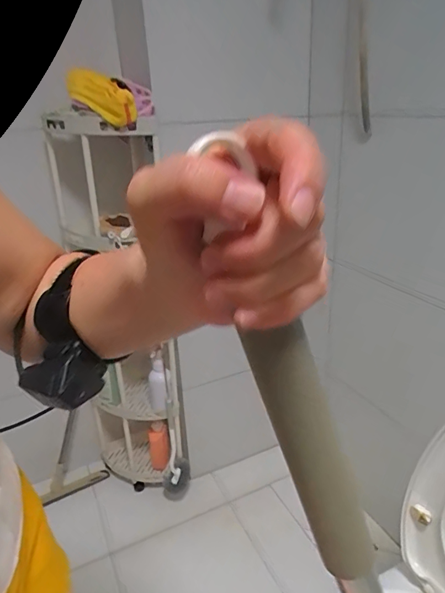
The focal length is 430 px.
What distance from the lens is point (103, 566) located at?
3.901ft

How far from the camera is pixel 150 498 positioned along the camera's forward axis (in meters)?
1.388

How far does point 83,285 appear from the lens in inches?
11.27

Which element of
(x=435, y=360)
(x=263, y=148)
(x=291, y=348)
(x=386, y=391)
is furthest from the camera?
(x=386, y=391)

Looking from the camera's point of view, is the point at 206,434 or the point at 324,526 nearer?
the point at 324,526

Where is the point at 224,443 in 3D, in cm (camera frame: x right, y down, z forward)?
(0.8, 49.7, 144.6)

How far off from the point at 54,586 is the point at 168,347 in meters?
0.696

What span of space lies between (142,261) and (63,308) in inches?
4.41

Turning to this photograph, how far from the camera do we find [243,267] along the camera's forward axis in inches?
6.72

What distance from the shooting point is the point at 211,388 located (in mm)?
1452

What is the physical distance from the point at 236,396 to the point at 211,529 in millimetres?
402

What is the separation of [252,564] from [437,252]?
3.209 feet

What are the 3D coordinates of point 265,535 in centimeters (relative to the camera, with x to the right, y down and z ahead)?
(12.6, 70.3, 125.7)

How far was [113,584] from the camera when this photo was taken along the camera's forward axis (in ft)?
3.784

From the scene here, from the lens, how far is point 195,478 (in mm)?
1449

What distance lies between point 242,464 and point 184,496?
0.714 feet

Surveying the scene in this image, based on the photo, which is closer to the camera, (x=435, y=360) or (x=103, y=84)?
(x=103, y=84)

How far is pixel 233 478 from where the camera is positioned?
142.7 cm

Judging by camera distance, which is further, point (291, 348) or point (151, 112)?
point (151, 112)

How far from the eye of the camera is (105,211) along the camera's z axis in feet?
3.621

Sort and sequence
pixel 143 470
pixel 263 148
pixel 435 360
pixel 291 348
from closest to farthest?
pixel 263 148 → pixel 291 348 → pixel 435 360 → pixel 143 470

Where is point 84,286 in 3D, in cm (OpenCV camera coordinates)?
(-9.2, -0.7, 28.5)

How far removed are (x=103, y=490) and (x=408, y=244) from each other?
3.909 ft
